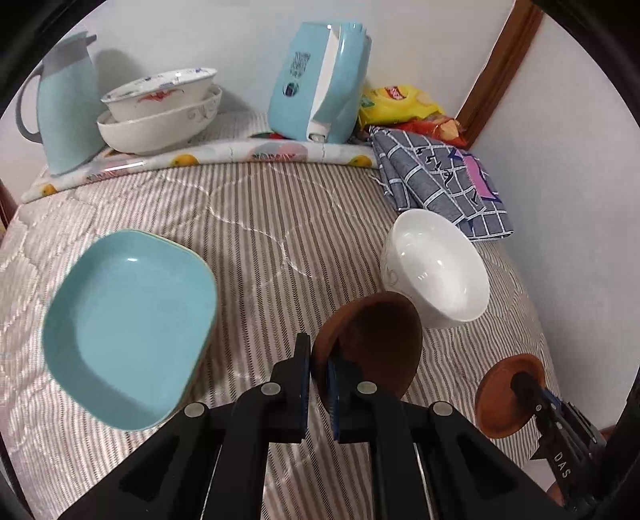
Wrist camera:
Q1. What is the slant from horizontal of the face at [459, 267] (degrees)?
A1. 50

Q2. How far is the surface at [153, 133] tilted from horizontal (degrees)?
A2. 76

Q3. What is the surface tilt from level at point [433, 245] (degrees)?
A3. 43

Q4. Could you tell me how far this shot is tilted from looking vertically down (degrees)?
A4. 37

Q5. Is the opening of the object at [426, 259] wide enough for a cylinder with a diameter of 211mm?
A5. No

